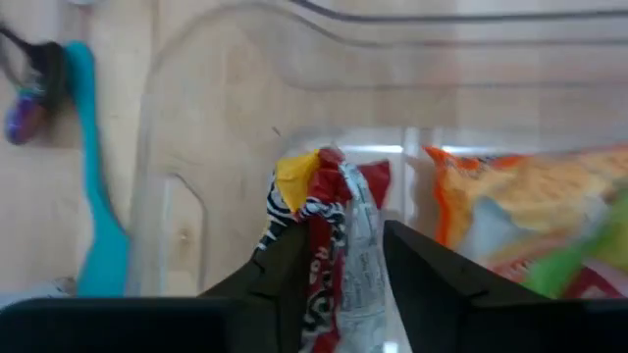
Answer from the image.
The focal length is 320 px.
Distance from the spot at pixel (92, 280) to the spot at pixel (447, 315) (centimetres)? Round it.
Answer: 20
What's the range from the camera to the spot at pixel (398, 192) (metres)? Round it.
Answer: 0.18
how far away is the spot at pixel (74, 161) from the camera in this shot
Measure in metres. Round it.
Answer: 0.20
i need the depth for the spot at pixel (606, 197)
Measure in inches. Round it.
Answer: 5
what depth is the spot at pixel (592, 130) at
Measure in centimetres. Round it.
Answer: 17
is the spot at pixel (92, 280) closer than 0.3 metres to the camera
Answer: Yep
